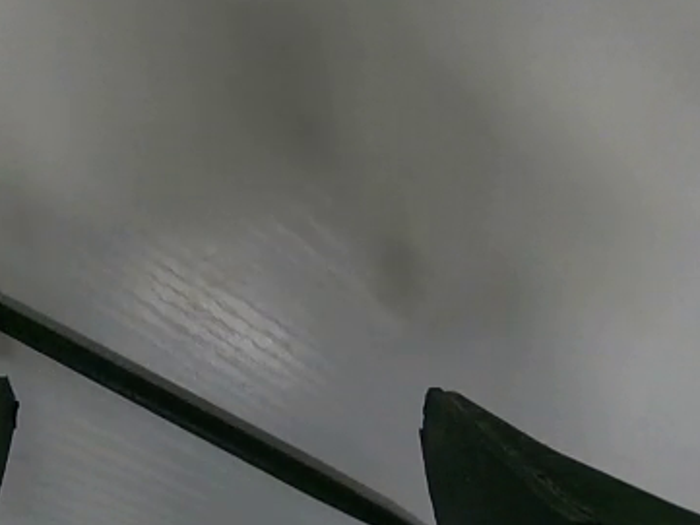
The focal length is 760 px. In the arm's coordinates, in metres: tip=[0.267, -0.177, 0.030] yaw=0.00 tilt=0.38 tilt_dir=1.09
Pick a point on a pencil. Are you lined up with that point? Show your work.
Pencil: pixel (148, 396)
Going straight down, the gripper lands at: (198, 346)
Offset right in the image ≈ -0.012 m
Offset up in the image ≈ -0.011 m
Image right, in the arm's axes = (cos(yaw), sin(yaw)) = (cos(0.00), sin(0.00)) = (1.000, 0.000)
Image up, in the arm's axes = (-sin(yaw), cos(yaw)) = (0.000, 1.000)
Move = offset right × image right + offset up × image up = -0.012 × (1.000, 0.000) + (-0.011) × (0.000, 1.000) = (-0.012, -0.011) m
Goal = tip + move = (0.267, -0.177) + (-0.012, -0.011) = (0.255, -0.188) m
Distance to move = √((-0.012)² + (-0.011)²) = 0.016 m
Lined up (within 0.02 m)? 0.016 < 0.02, so yes
